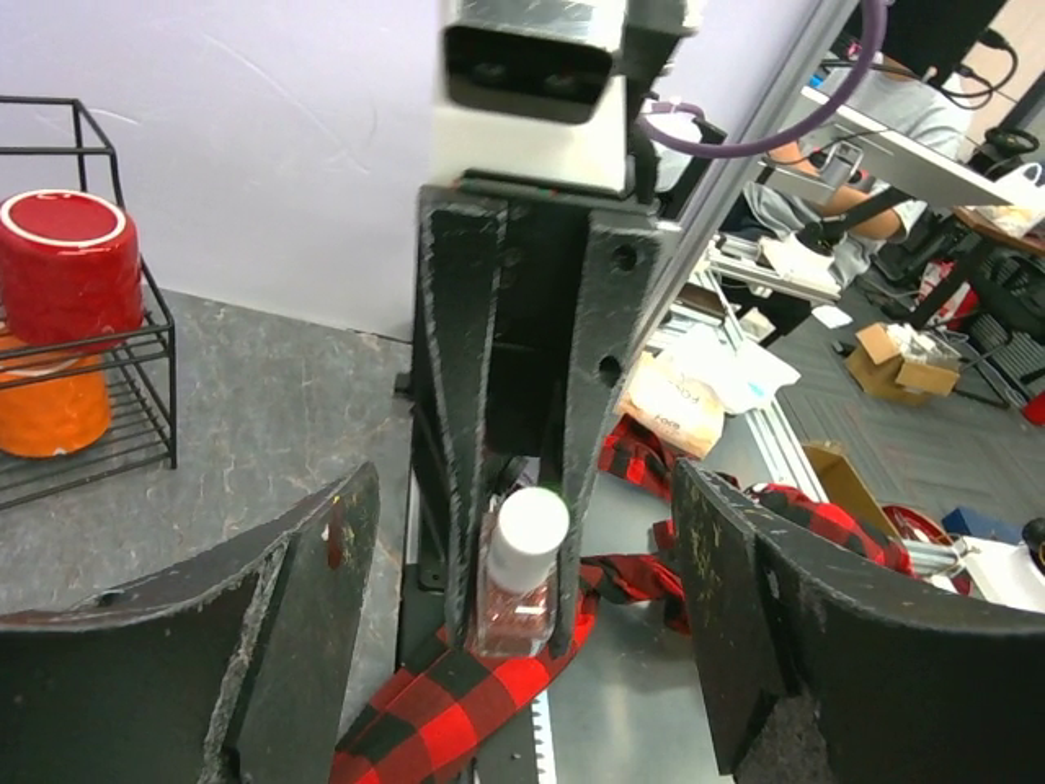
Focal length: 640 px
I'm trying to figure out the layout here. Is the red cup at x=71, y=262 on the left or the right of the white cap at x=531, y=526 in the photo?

left

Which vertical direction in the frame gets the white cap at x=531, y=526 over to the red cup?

up

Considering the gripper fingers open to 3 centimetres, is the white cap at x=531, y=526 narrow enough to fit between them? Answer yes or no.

yes

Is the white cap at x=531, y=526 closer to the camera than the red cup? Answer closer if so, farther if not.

closer

